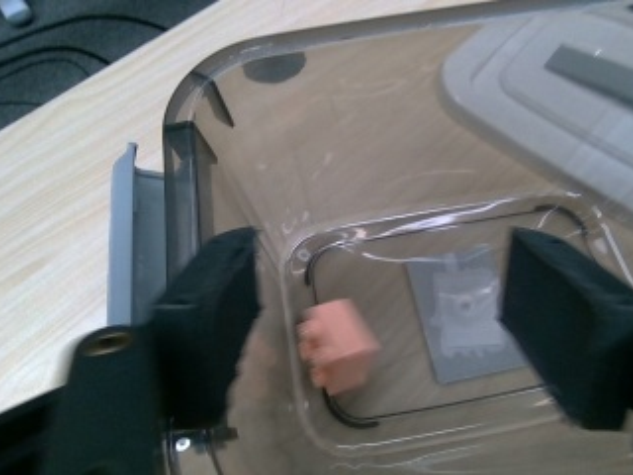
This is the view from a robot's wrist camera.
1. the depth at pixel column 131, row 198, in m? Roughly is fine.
0.13 m
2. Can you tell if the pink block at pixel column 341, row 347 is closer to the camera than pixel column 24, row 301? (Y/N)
Y
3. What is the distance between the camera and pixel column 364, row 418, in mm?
218 mm
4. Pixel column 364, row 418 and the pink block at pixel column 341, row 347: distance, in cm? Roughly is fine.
5 cm
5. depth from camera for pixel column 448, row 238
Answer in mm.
254 mm
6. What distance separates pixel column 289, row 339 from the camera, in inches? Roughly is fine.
9 in
